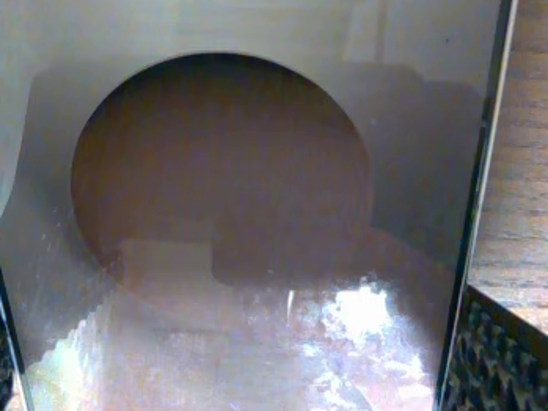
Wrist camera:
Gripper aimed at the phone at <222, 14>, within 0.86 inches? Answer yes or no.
no

